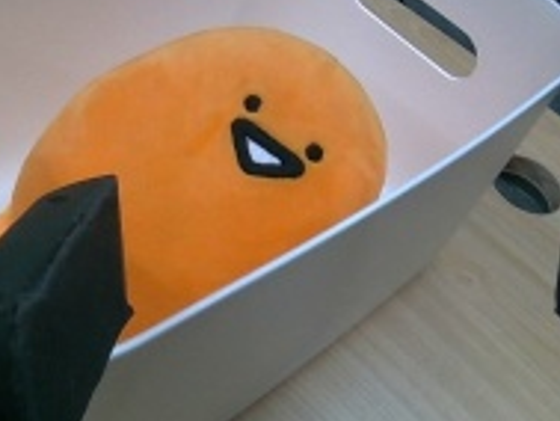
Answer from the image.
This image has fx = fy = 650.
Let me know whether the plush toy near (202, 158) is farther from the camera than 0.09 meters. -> Yes.
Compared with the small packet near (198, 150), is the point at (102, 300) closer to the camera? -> I can't see the small packet here.
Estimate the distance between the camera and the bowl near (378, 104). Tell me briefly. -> The camera can't see the bowl from here.
